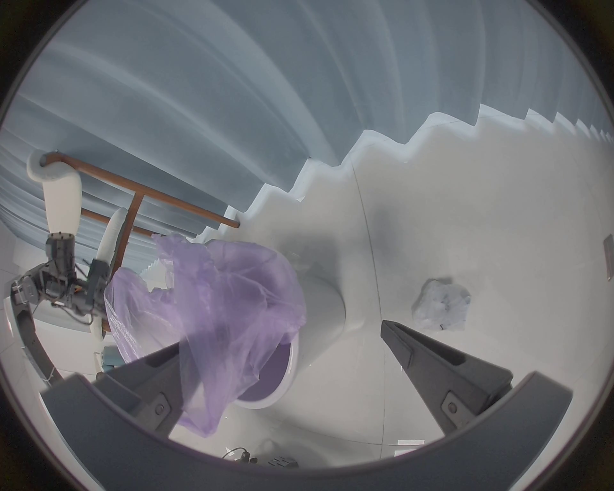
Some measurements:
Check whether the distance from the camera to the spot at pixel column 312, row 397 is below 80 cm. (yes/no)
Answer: Yes
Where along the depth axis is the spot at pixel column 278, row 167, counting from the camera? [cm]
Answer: 42.6 cm
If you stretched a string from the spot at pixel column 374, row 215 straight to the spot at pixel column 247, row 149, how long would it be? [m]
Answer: 0.335 m
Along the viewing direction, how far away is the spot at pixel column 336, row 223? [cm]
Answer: 41.5 cm
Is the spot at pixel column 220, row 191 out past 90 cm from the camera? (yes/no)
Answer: No
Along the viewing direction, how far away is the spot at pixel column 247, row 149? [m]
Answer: 0.343 m
